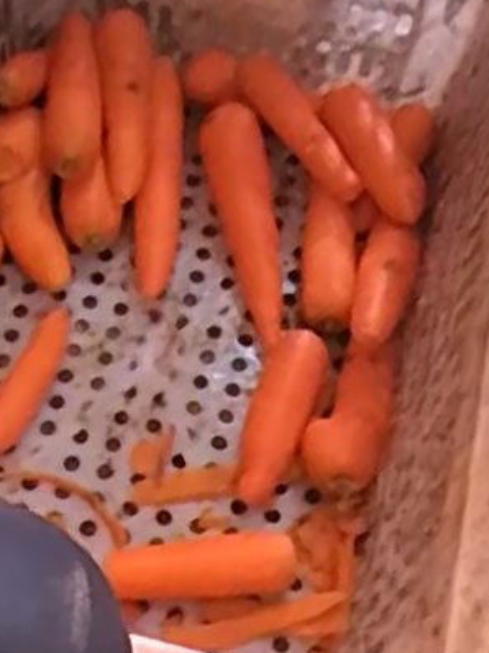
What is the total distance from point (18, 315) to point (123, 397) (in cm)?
9.2

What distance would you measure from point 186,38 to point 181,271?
16.7 centimetres

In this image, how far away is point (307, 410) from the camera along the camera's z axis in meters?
0.73

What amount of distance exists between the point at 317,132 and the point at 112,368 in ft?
0.70

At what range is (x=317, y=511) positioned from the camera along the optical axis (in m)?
0.72

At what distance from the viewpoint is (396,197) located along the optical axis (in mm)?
778

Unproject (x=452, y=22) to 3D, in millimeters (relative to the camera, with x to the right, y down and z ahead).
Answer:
(135, -199, 774)

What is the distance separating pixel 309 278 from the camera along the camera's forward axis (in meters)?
0.79

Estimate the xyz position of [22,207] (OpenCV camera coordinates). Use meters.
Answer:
(-0.149, -0.080, 0.761)

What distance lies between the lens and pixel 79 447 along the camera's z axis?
0.73m

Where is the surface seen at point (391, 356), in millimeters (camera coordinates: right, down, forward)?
(91, 20, 724)

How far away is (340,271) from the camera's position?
0.79 m

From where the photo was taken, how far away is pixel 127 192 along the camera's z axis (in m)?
0.76

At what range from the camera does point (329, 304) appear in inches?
30.92

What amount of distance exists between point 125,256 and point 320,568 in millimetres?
249

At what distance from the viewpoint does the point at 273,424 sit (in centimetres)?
71.4

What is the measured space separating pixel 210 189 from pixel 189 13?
0.401 ft

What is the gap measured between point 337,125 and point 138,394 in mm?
226
